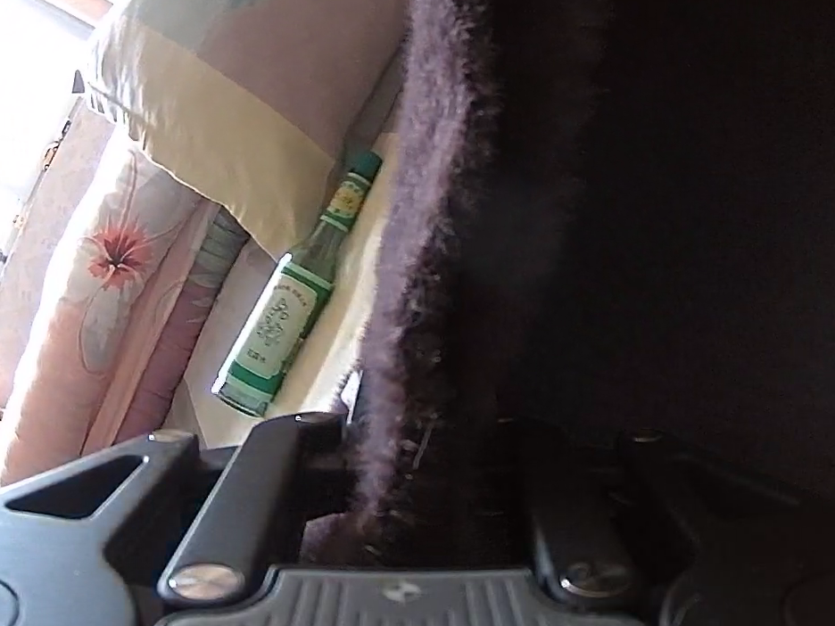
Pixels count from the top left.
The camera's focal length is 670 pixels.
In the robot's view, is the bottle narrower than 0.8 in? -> no
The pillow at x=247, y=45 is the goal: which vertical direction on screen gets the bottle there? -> up
